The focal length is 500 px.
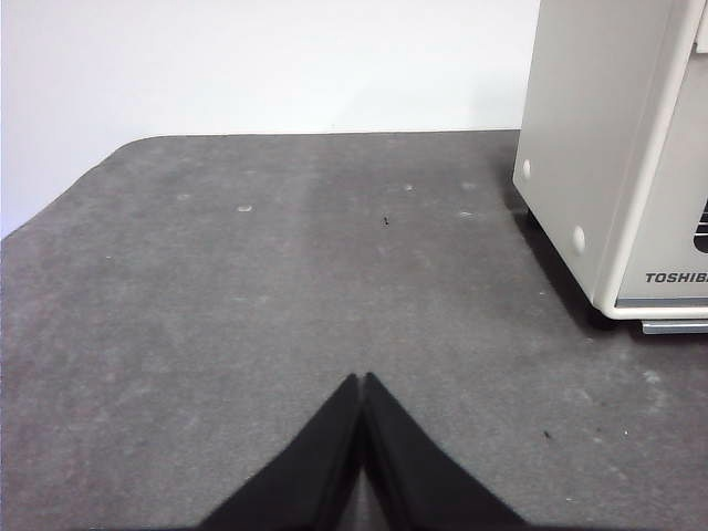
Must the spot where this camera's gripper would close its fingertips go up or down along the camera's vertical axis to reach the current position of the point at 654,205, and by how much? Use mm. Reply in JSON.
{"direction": "up", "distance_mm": 62}

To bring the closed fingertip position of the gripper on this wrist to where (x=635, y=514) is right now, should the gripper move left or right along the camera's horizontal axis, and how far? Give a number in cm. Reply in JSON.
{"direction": "right", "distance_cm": 12.2}

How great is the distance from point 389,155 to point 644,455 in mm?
464

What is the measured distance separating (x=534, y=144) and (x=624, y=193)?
0.488 feet

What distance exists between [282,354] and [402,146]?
421 mm

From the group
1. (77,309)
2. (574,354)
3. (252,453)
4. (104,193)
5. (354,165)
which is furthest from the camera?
(354,165)

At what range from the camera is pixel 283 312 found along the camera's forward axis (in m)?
0.36

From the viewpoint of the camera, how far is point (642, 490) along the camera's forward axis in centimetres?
23.7

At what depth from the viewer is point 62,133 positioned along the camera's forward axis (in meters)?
0.69

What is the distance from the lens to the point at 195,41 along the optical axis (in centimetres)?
64.3

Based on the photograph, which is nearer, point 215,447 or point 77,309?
point 215,447

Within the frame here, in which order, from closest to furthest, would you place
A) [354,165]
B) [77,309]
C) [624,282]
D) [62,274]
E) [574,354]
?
[624,282], [574,354], [77,309], [62,274], [354,165]

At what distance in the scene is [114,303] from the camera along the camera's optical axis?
37.0 cm

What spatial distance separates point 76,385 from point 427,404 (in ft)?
0.68

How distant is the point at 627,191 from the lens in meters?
0.27

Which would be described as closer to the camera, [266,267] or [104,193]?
[266,267]

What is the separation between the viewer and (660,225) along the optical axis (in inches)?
10.71

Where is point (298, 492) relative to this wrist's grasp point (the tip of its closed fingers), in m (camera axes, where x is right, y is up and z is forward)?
(-0.010, -0.004, -0.049)

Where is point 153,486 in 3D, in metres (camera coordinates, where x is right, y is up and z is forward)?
(-0.100, -0.106, 0.242)

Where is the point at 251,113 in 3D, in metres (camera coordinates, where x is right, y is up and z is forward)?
(-0.152, 0.210, 0.693)

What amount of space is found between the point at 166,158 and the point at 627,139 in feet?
1.78

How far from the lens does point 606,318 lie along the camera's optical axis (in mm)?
347

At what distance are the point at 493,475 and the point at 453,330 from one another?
0.11 m

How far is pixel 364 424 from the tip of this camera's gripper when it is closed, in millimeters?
16

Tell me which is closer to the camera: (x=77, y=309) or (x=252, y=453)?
(x=252, y=453)

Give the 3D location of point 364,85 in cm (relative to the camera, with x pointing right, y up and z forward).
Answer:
(0.3, 24.4, 68.1)

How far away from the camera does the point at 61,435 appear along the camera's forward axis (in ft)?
0.88
